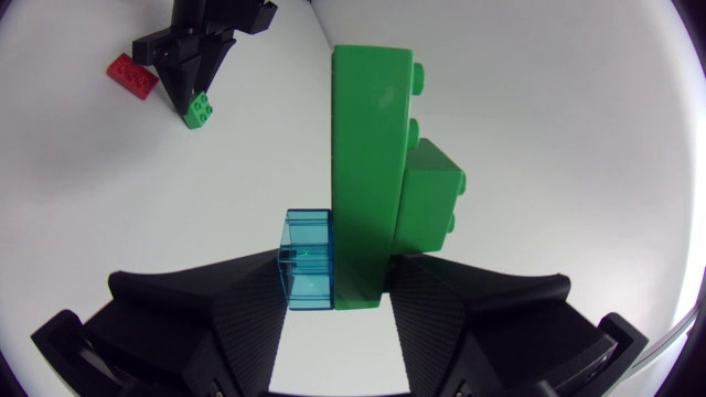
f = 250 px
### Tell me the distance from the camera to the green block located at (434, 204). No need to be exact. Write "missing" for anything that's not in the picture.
10 cm from the camera.

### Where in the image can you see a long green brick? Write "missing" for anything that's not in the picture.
(370, 165)

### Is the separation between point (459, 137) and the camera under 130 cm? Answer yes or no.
Yes

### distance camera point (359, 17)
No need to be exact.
Roughly 68 cm.

